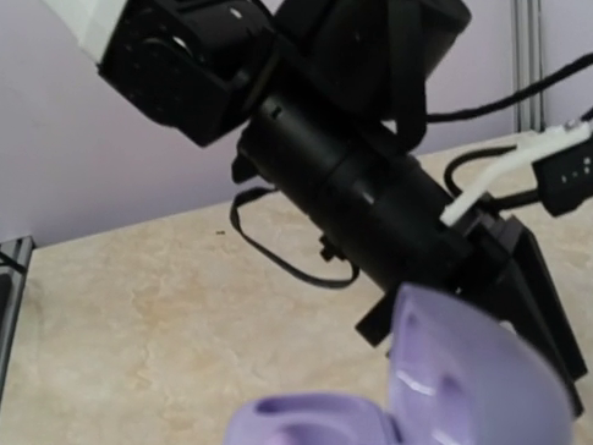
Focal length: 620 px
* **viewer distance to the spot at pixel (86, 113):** 74.6 centimetres.
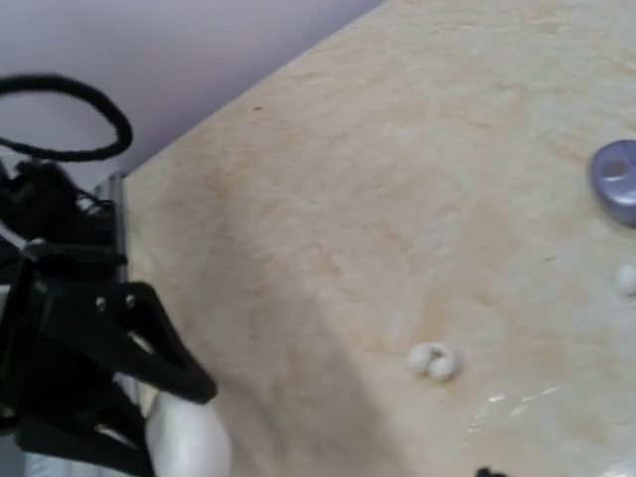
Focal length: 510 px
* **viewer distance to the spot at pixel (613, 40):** 40.9 centimetres.
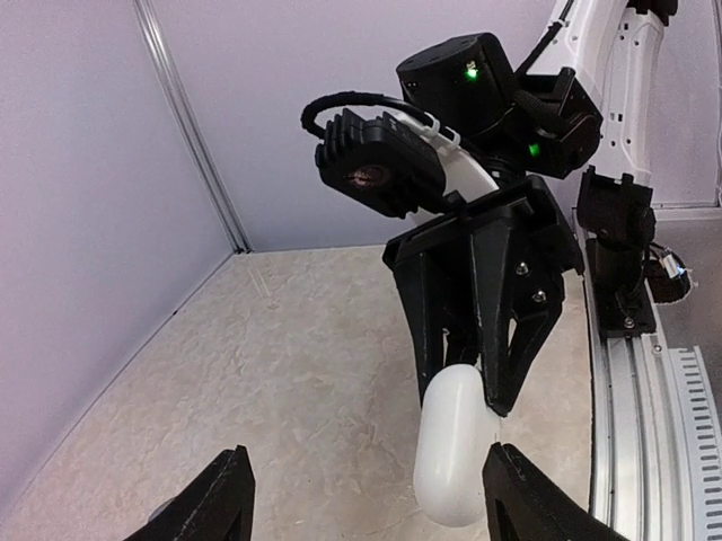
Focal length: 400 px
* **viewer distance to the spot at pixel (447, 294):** 19.7 centimetres.
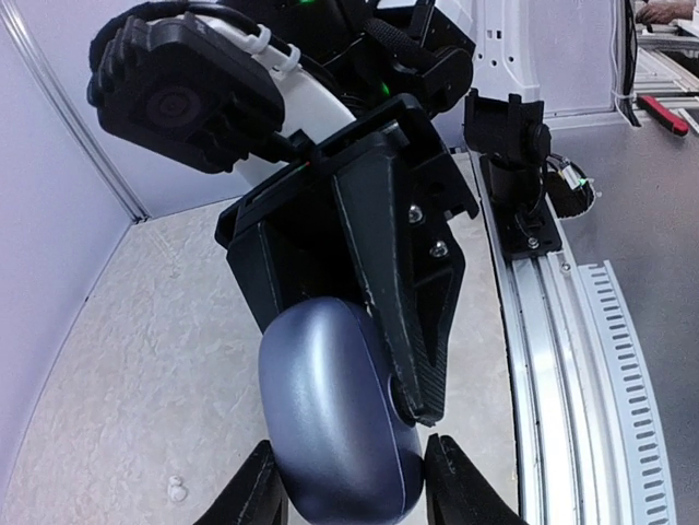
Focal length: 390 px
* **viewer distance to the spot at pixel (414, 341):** 9.9 centimetres.
